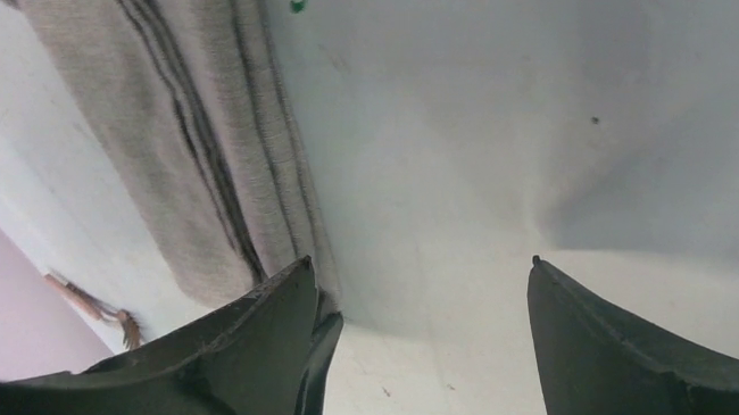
Question: how much left or right till im lined up with the cloth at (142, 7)
Use mm. Use a full sentence.
Answer: To be in line with the cloth, the fingertips should slide 102 mm left.

Question: Camera distance of the cloth? Use mm. Use a full sentence.
Answer: The distance from the camera to the cloth is 178 mm.

Question: How far to go forward till I'm level with the tiny green scrap? Use mm. Use a full sentence.
Answer: In the pointing direction, the distance still to close between the jaws and the tiny green scrap is 67 mm.

Question: Lateral offset, tool tip to the tiny green scrap? Use mm. Use a full sentence.
Answer: The TCP must translate sideways to align with the tiny green scrap, by 38 mm left.

